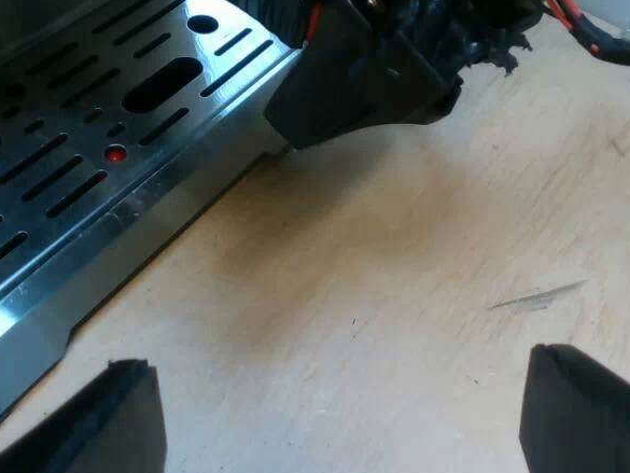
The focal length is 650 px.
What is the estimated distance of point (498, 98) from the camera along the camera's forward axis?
49.4cm

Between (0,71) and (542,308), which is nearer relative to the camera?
(0,71)

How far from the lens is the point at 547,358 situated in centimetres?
10.7

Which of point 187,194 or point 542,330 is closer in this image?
point 187,194

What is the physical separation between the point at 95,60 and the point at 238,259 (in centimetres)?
13.6

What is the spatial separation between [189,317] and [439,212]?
0.567 ft

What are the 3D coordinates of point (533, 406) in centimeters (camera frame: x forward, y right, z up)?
(11.3, 3.8, -3.0)

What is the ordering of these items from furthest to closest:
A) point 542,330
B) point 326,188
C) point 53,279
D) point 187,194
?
point 326,188 → point 542,330 → point 187,194 → point 53,279

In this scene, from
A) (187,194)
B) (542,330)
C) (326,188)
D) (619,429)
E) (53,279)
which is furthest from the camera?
(326,188)

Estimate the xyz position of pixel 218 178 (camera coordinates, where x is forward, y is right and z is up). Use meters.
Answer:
(0.362, -0.053, 0.032)

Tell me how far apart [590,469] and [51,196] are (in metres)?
0.28

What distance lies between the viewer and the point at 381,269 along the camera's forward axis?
383 millimetres

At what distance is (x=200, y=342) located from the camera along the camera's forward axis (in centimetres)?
33.8

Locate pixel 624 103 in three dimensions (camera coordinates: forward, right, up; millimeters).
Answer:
(511, 240, 103)

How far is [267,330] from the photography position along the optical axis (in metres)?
0.35

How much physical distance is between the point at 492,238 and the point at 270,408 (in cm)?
18.1

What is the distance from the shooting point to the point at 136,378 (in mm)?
107

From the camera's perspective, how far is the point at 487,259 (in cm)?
40.0

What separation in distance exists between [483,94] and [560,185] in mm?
96

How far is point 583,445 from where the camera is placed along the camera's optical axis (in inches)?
3.73

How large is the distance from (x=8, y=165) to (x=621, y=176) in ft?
1.28

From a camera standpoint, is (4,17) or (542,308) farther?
(542,308)

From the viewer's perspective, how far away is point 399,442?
0.32 m
